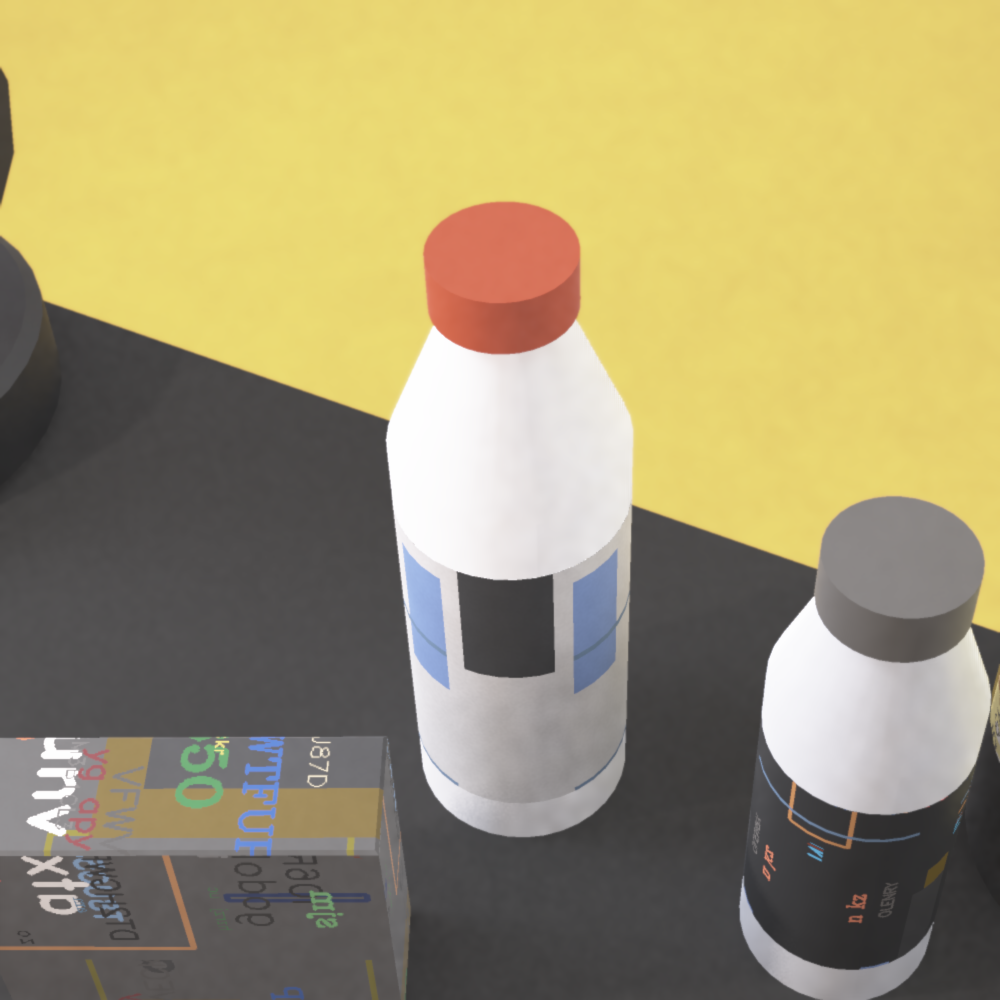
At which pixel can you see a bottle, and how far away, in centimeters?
(866, 752), 35.8 centimeters

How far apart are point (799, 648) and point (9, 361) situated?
0.880ft

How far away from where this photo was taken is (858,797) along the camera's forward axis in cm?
36.6

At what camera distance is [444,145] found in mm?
1888

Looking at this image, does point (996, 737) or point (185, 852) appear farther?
point (996, 737)

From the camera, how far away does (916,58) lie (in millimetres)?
1961

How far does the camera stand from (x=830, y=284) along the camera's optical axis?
1.724 m

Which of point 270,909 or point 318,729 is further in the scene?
point 318,729

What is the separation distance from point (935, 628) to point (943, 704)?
0.90 inches

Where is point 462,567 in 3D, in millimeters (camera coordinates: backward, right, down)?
(-387, -8, 14)

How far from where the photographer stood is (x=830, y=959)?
1.354ft

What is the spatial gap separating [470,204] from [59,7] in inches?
23.31

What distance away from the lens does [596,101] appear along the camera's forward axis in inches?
75.96

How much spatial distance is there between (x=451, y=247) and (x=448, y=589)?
7.7 centimetres

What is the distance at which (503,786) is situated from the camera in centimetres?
44.3

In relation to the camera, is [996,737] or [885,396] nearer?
[996,737]

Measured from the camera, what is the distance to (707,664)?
19.40 inches

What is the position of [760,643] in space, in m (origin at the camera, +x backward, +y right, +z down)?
(-0.497, 0.069, 0.038)
